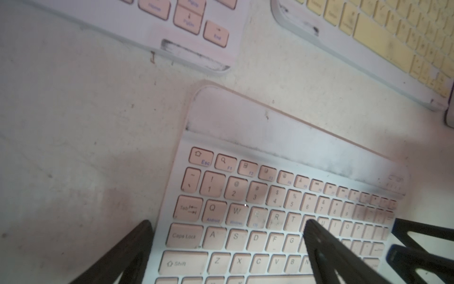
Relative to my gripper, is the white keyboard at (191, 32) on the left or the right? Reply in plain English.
The lateral correction needed for the white keyboard at (191, 32) is to the left.
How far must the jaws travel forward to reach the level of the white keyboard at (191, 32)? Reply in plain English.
Moving straight along its axis, the tool tip reaches the level of the white keyboard at (191, 32) after 4.0 cm.
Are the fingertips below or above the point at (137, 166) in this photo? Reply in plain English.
In the photo, the fingertips are below the point at (137, 166).
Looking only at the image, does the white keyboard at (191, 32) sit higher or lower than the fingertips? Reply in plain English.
In the image, the white keyboard at (191, 32) appears higher than the fingertips.
